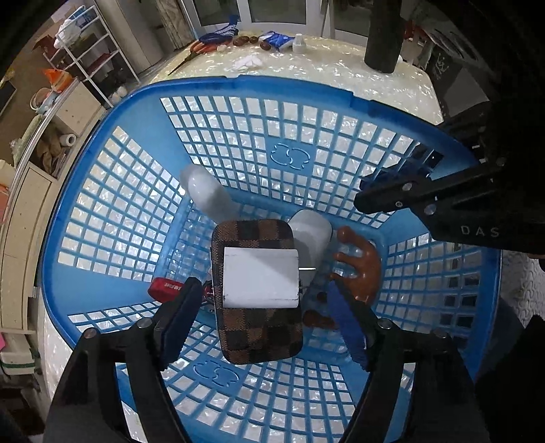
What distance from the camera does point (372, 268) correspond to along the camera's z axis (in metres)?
0.182

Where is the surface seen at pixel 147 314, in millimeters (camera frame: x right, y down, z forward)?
(-110, 81, 157)

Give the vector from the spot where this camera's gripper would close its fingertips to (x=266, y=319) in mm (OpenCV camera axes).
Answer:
(0, 30, 4)

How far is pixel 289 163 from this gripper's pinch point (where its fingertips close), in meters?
0.088

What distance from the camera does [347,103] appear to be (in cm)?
8.3

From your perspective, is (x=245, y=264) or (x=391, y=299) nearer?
(x=245, y=264)

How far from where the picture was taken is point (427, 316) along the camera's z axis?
0.325 feet

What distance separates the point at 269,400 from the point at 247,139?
0.592ft

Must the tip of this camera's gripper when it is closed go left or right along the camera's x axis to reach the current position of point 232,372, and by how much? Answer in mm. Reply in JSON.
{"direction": "left", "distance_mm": 25}

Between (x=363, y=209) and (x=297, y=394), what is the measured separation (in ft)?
0.470

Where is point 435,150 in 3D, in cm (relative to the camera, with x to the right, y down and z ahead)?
(9.1, -4.1, 8.1)

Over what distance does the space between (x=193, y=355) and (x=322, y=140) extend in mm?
173

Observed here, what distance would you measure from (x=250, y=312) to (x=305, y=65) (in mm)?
396

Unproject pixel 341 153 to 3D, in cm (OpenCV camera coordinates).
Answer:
(4.8, -4.7, 12.4)

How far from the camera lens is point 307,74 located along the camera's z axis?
28.5 centimetres

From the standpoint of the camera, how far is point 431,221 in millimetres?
81

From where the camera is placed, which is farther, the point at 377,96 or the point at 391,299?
the point at 377,96

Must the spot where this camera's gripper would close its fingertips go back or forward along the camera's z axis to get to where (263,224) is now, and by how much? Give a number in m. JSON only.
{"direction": "forward", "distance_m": 0.024}

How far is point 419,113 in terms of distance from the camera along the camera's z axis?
0.808 ft

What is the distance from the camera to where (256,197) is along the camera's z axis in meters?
0.215

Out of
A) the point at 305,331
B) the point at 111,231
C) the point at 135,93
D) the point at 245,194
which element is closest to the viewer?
the point at 135,93

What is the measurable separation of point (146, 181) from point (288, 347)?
0.187m

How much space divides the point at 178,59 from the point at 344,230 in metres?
0.534

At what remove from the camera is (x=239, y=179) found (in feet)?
0.649

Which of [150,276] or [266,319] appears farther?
[150,276]

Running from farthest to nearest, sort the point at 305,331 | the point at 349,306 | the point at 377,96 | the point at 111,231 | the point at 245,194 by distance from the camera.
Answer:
the point at 377,96 > the point at 245,194 > the point at 305,331 > the point at 111,231 > the point at 349,306

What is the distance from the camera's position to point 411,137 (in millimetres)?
83
